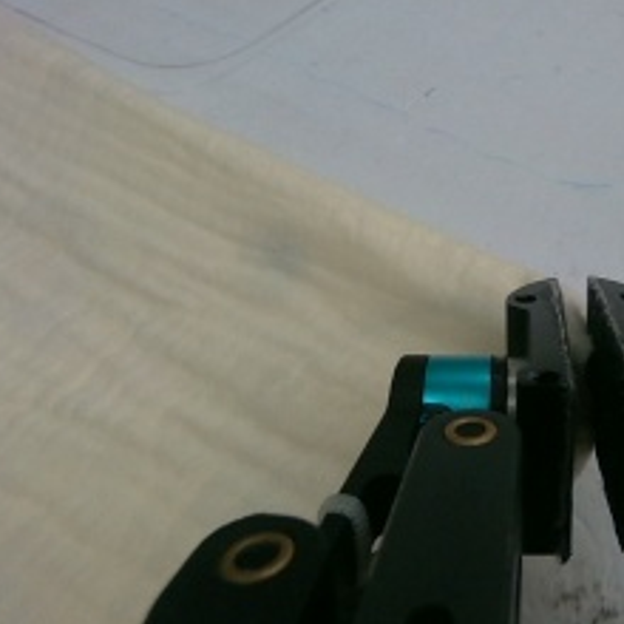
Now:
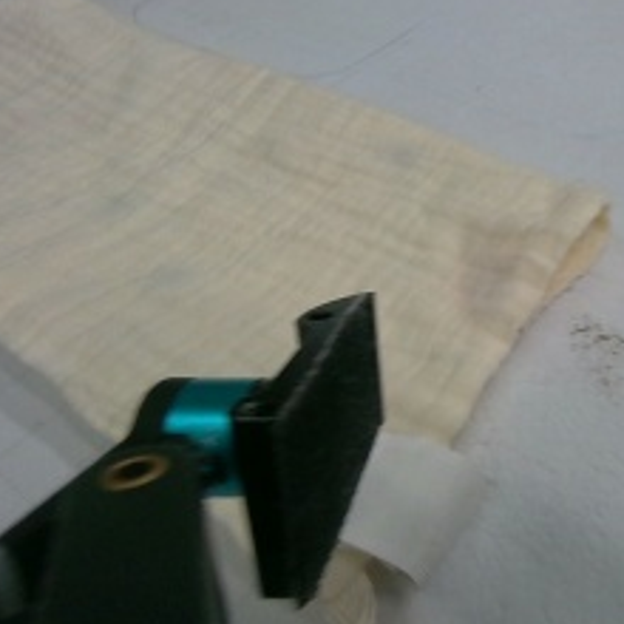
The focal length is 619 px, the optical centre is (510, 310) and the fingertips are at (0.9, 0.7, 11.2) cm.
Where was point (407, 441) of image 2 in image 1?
out of view
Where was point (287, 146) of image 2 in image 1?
[98, 223]
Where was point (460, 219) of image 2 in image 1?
[367, 390]
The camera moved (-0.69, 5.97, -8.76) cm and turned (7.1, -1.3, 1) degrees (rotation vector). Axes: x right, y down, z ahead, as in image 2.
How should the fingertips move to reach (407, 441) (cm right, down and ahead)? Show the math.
In image 1: out of view, so can't triangulate
Estimated depth ≈ 14.8 cm
Right of the camera = (x - centre x) × depth / focal length = (407 - 510) × 14.8 / 619 = -2.5 cm
Down from the camera = (y - centre y) × depth / focal length = (441 - 310) × 14.8 / 619 = 3.1 cm
From the fingertips = (right, down, depth) - fingertips = (-2.5, 3.1, 14.8) - (0.9, 0.7, 11.2) = (-3.4, 2.4, 3.6) cm
Between the fingers? no
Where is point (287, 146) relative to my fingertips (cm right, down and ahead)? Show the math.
In image 1: (98, 223)
Lens distortion: small
With the camera's turn undone = (98, 223) rotated by (-7.1, 1.3, -1) degrees = (121, 308)
Shift in x = 121 - 287 = -166 px
Pixels from centre = 121 - 510 = -389 px
Depth = (focal length × move right - pixels from centre × move ahead) / shift = (619 × (-0.69) - (-389) × (-8.76)) / (-166) = (-427.11 - 3407.64) / (-166) = -3834.75 / (-166) = 23.1 cm
Right of the camera = (x - centre x) × depth / focal length = (287 - 510) × 23.1 / 619 = -8.3 cm
Down from the camera = (y - centre y) × depth / focal length = (146 - 310) × 23.1 / 619 = -6.1 cm
From the fingertips = (right, down, depth) - fingertips = (-8.3, -6.1, 23.1) - (0.9, 0.7, 11.2) = (-9.2, -6.8, 11.9) cm
Between the fingers? no
